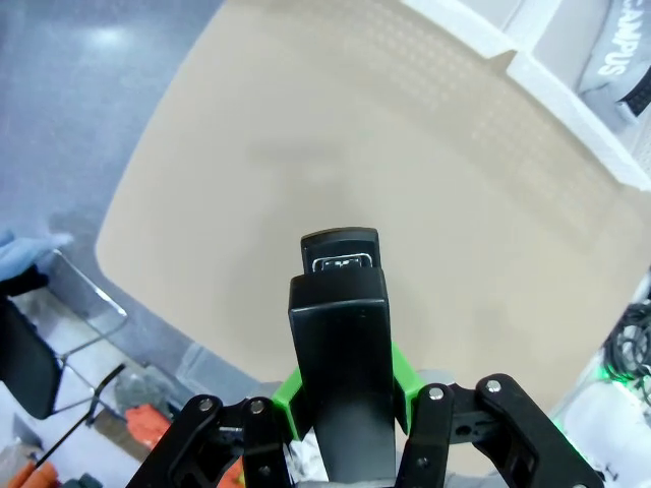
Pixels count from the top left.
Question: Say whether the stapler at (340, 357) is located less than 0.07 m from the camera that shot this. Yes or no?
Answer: no

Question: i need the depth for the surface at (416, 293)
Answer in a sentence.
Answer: The surface at (416, 293) appears at a camera distance of 0.369 m.

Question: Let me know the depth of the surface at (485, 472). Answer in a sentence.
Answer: The surface at (485, 472) has a depth from the camera of 0.419 m.

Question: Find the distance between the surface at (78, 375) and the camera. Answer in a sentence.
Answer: The camera's distance to the surface at (78, 375) comes out to 1.454 m.

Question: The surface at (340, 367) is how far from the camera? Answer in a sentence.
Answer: The surface at (340, 367) sits 0.116 m from the camera.

